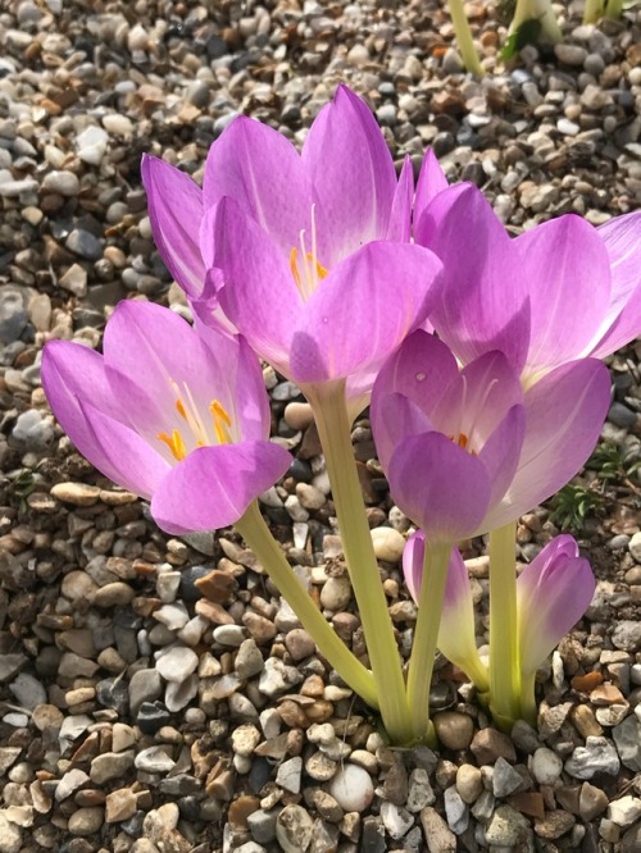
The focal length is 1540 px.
Q: Estimate the distance from the camera to the colchicum flower located at [299, 245]. No need to be exact.
A: It's roughly 409mm from the lens.
Q: What depth does the camera see the flower stigma located at [308, 264] at? No need to be exact.
A: 408mm from the camera.
Q: How far does the camera sit from the small white stone located at [353, 788]? No need to be exact.
A: 489mm from the camera.
Q: From the camera, how far is the pale green stem located at [362, 556]? No need to be exact.
A: The pale green stem located at [362, 556] sits about 426mm away.
